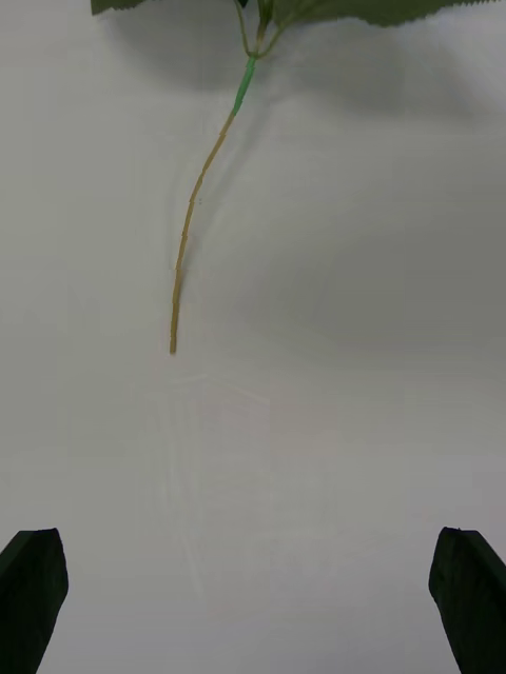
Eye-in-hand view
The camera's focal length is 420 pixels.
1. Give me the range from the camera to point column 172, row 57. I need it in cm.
Its depth is about 25.3 cm.
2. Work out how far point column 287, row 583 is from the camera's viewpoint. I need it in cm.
Approximately 24.5 cm.
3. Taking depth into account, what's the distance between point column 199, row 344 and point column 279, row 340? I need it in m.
0.049 m
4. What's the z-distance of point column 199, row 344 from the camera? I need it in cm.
Around 25.2 cm.
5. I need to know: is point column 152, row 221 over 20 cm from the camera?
Yep.
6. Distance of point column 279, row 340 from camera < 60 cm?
Yep.
